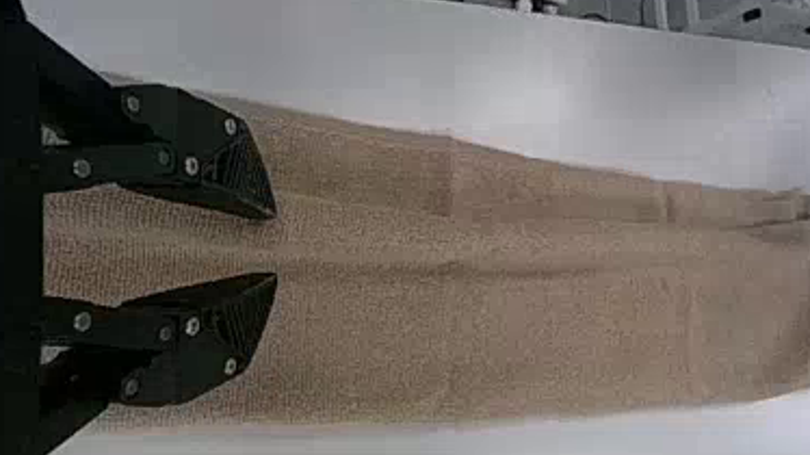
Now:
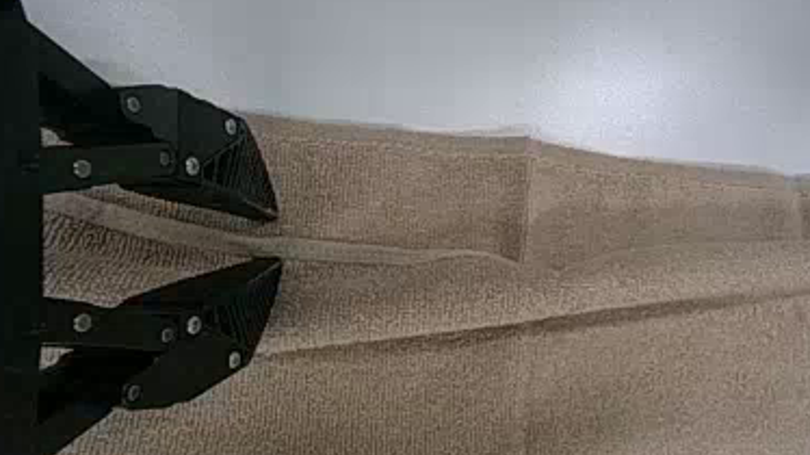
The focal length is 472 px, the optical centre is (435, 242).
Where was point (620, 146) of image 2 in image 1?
[525, 156]
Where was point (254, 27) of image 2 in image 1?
[213, 46]
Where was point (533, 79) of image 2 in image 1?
[455, 99]
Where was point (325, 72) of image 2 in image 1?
[278, 88]
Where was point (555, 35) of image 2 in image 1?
[472, 63]
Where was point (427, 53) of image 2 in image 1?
[366, 74]
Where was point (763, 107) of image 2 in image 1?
[636, 127]
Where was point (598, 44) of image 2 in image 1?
[507, 72]
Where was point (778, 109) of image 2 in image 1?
[648, 129]
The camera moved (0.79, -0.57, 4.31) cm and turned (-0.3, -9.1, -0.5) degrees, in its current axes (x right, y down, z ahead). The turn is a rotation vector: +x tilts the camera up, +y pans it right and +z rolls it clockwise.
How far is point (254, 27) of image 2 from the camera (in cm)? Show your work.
Match in image 1: (213, 46)
Lens distortion: small
Without the rotation = (213, 46) rotated by (0.3, 9.1, 0.5) degrees = (300, 53)
Disparity in x = 300 - 254 = 46 px
Pixels from centre = 300 - 435 = -135 px
Depth = (focal length * move right - pixels from centre * move ahead) / disparity = (472 * 0.79 - (-135) * 4.31) / 46 = (372.88 - (-581.85)) / 46 = 954.73 / 46 = 20.8 cm
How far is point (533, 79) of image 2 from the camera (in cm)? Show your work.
Match in image 1: (455, 99)
Lens distortion: small
Without the rotation = (455, 99) rotated by (0.3, 9.1, 0.5) degrees = (533, 94)
Disparity in y = 94 - 79 = 15 px
Pixels from centre = 94 - 242 = -148 px
Depth = (focal length * move down - pixels from centre * move ahead) / disparity = (472 * (-0.57) - (-148) * 4.31) / 15 = (-269.04 - (-637.88)) / 15 = 368.84 / 15 = 24.6 cm
